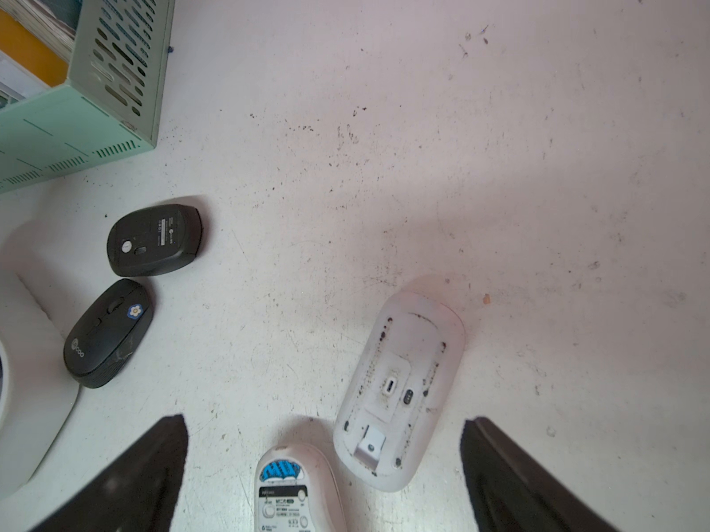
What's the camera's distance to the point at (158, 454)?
7.9 centimeters
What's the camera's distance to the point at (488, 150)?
23.0 centimeters
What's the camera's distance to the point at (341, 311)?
22.8 centimeters
